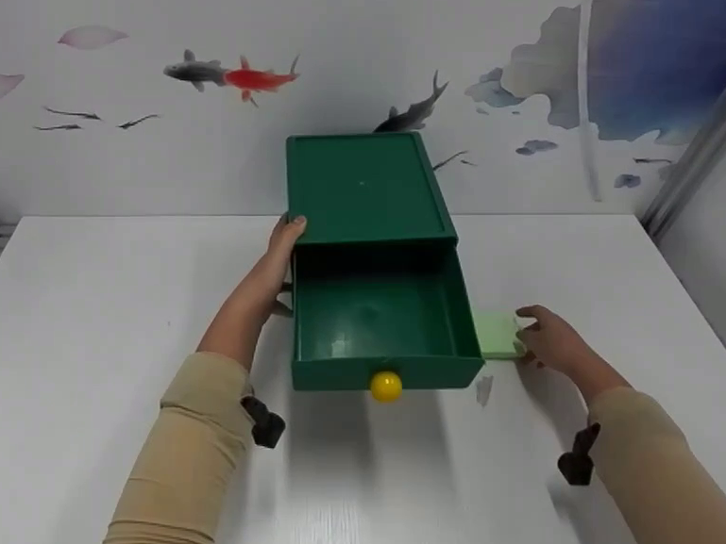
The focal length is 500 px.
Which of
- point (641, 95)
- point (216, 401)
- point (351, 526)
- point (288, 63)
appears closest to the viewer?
point (216, 401)

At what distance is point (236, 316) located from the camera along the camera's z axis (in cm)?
48.2

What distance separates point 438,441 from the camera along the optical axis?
0.643 meters

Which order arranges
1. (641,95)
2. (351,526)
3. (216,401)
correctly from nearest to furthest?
(216,401)
(351,526)
(641,95)

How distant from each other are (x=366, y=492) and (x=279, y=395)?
16.0 cm

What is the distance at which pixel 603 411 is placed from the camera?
1.753ft

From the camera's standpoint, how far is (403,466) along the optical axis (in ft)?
2.024

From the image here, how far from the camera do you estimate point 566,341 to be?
62.1cm

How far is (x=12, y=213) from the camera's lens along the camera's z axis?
825 mm

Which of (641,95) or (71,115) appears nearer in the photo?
(71,115)

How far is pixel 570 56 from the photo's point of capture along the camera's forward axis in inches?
28.68

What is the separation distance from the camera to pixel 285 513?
1.874 ft

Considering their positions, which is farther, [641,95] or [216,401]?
[641,95]

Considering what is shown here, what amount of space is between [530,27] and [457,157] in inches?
8.59

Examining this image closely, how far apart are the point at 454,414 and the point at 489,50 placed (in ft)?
1.644

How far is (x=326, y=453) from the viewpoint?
61.6 cm

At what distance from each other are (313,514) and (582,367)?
344mm

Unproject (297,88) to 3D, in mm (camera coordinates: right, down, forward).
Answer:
(-97, -272, 724)

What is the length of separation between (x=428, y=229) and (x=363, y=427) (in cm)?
26.5

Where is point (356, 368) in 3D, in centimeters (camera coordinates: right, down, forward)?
(-0.7, 9.1, 48.3)

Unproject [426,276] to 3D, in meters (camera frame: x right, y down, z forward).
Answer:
(0.071, 0.004, 0.577)

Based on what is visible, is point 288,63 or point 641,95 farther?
point 641,95

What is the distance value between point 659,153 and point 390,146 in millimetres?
495
